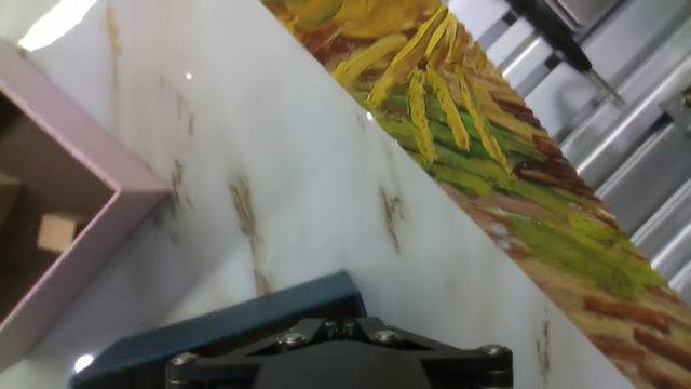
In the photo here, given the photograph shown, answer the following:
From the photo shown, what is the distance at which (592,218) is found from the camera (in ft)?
1.059

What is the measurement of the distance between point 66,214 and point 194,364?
0.780ft

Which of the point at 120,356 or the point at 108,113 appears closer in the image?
the point at 120,356

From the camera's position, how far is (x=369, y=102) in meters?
0.318

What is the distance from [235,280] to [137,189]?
0.294 feet

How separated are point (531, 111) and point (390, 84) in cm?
9.5

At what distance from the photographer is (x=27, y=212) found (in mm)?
309

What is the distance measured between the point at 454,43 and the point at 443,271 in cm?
14.8

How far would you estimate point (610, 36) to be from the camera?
0.324 m

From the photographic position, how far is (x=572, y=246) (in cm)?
32.3

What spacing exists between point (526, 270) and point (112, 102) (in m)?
0.289

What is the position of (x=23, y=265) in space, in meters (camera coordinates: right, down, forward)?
(-0.206, 0.047, 0.309)

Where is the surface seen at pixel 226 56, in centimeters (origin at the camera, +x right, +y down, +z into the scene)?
(-7.9, -8.6, 31.4)

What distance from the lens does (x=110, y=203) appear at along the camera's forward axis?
0.241 m

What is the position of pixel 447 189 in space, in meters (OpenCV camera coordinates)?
(0.065, 0.000, 0.320)

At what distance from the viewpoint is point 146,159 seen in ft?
1.028

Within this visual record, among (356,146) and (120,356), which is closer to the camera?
(120,356)

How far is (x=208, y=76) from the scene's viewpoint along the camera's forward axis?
314mm

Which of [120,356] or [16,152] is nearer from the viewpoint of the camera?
[120,356]

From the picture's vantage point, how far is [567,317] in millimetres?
322

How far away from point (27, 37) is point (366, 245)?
254 millimetres
